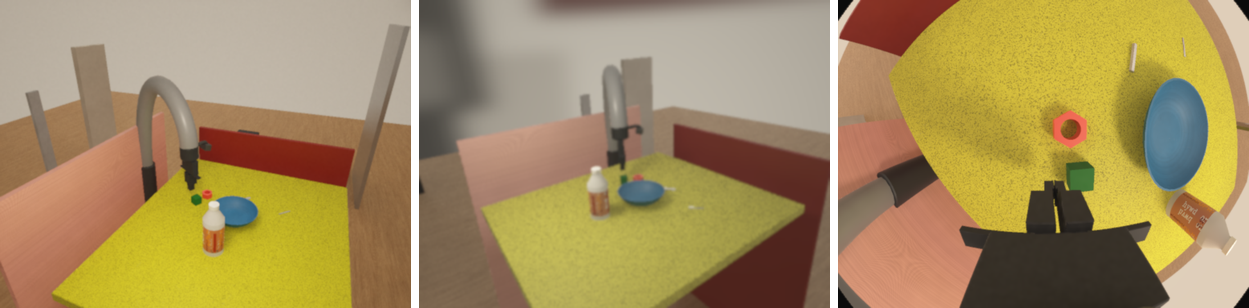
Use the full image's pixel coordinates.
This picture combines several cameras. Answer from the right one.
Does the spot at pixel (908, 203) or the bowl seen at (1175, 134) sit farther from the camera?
the spot at pixel (908, 203)

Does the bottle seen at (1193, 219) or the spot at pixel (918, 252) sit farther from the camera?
the spot at pixel (918, 252)

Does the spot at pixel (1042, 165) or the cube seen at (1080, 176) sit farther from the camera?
the spot at pixel (1042, 165)

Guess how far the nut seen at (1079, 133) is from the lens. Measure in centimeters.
roughly 17.8 cm

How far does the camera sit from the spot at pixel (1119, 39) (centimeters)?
roughly 16.1 cm

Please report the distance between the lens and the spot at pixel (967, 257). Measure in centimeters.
roughly 29.7 cm

